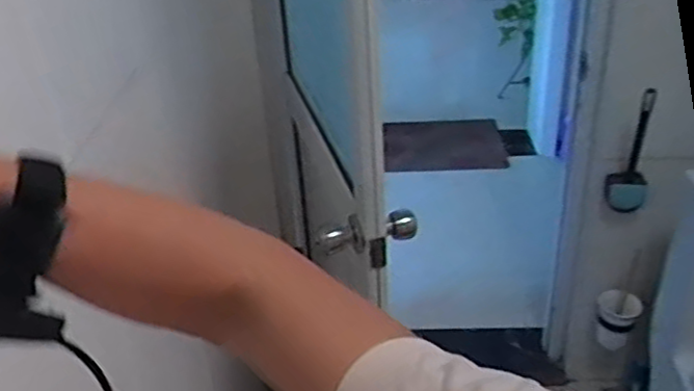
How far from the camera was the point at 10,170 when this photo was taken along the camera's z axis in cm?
37.0

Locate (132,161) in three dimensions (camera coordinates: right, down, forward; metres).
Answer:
(-0.498, -0.078, 1.707)

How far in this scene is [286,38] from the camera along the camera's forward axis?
5.128 ft

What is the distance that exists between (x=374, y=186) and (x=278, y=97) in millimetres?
670

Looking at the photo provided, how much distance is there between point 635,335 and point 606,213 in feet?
1.004

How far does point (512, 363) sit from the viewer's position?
7.040ft

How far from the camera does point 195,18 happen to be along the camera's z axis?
5.290 feet

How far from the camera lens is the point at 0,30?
61.65 inches

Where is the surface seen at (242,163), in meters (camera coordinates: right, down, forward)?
(-0.246, -0.075, 1.730)

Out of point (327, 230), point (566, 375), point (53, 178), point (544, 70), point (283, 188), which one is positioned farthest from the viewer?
point (544, 70)

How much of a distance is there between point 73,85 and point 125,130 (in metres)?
0.148

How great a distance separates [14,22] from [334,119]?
798 mm

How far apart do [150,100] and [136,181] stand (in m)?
0.198

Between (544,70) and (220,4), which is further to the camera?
(544,70)

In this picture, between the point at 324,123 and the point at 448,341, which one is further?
the point at 448,341

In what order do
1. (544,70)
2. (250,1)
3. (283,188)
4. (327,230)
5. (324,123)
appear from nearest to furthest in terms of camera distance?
1. (327,230)
2. (324,123)
3. (250,1)
4. (283,188)
5. (544,70)

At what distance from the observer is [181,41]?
1.620 m

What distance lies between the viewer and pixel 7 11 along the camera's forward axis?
1.552 m

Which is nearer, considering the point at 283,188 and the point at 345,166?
the point at 345,166

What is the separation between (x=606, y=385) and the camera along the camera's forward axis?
1934mm

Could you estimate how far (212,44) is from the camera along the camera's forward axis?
1623mm

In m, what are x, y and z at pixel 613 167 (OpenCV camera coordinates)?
(0.584, -0.060, 1.611)

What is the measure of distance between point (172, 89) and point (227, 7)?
223 millimetres
